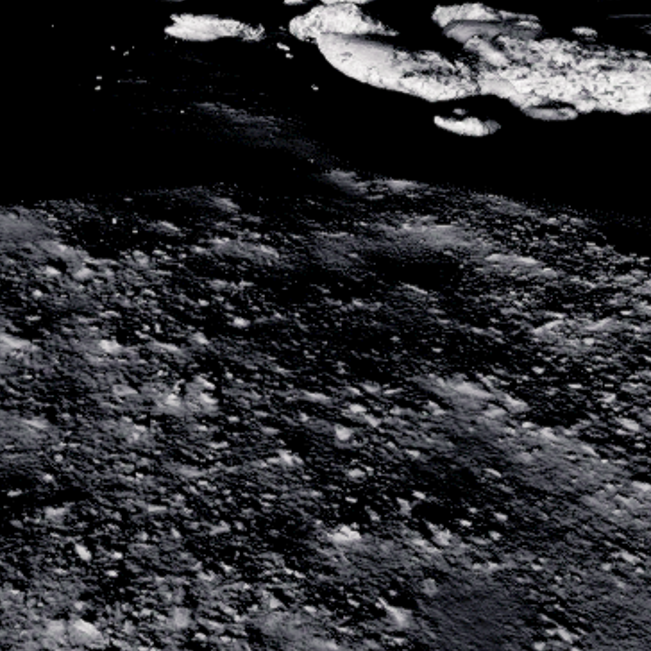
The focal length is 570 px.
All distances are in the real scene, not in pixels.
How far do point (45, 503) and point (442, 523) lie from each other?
1.30m

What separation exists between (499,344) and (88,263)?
6.67 feet

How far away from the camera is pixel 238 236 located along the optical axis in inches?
125

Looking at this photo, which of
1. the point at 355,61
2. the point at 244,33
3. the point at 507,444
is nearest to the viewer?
the point at 507,444

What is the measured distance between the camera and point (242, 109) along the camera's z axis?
5206mm

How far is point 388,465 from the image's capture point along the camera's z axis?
80.6 inches

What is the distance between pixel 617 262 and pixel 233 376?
7.18 feet

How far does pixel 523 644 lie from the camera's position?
5.27ft

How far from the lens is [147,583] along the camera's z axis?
1.61 meters

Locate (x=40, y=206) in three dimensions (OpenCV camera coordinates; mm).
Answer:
(-1645, -679, 3223)

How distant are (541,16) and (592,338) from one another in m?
8.38

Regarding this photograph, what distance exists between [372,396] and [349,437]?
0.25 m

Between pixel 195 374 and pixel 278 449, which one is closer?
pixel 278 449

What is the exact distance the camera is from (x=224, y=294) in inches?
108

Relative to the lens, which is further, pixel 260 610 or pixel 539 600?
pixel 539 600

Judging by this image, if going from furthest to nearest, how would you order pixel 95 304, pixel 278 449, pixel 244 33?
pixel 244 33 → pixel 95 304 → pixel 278 449

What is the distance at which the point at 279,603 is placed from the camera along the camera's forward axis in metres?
1.61

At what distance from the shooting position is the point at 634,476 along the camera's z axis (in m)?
2.13

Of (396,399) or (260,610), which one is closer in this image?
(260,610)

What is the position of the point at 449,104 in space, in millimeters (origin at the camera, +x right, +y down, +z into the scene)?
(1213, -2186, 5894)

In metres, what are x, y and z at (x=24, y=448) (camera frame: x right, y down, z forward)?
(-1.06, 0.43, 1.93)

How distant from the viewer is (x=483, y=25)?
683 centimetres

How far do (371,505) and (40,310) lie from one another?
5.59 feet
